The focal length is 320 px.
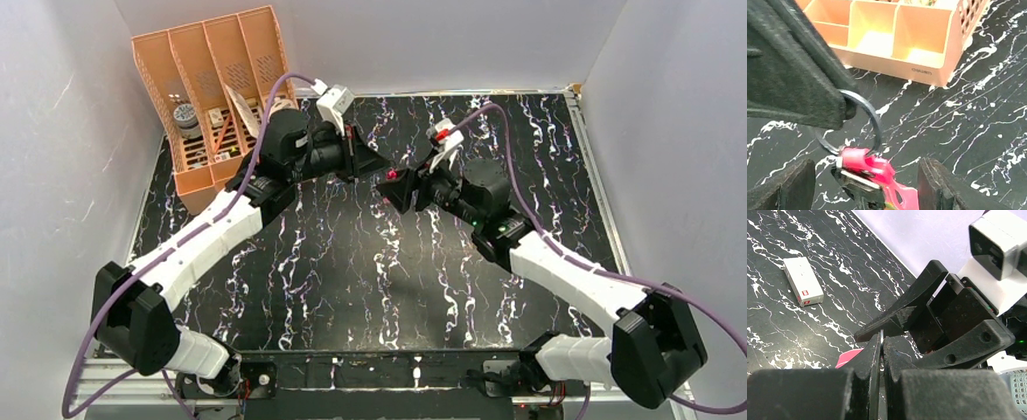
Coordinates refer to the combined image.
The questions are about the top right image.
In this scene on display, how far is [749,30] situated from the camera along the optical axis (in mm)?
101

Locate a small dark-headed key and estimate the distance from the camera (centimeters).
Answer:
(864,190), 12.8 centimeters

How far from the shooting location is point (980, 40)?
1.626 feet

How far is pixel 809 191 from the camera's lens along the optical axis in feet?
0.436

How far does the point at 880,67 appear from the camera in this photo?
0.500 meters

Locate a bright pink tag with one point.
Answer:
(902, 201)

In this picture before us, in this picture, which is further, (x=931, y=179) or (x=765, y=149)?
(x=765, y=149)

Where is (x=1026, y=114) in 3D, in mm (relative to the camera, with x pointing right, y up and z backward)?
(176, -13, -400)

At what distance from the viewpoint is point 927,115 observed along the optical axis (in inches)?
17.35

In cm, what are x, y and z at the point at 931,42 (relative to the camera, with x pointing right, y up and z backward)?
(6.7, 9.3, -48.8)

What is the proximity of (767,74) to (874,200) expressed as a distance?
67 millimetres

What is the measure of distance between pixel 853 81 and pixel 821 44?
17 mm

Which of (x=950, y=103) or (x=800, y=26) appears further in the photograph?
(x=950, y=103)

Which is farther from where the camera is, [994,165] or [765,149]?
[765,149]

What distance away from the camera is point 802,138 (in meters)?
0.479

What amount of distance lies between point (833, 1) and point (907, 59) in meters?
0.152

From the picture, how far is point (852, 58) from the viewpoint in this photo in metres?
0.519

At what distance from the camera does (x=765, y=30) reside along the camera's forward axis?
9.9 cm

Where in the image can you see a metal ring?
[860, 118]
